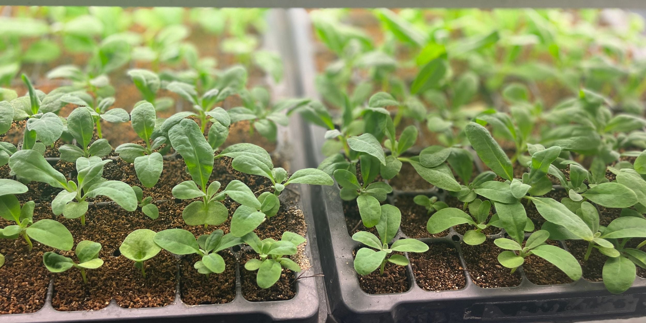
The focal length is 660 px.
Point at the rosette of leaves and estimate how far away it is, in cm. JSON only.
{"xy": [74, 189], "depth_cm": 42.4}
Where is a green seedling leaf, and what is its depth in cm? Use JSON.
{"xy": [489, 150], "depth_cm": 45.5}
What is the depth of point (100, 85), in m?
0.503
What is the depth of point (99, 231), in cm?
44.2
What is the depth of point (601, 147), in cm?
50.3
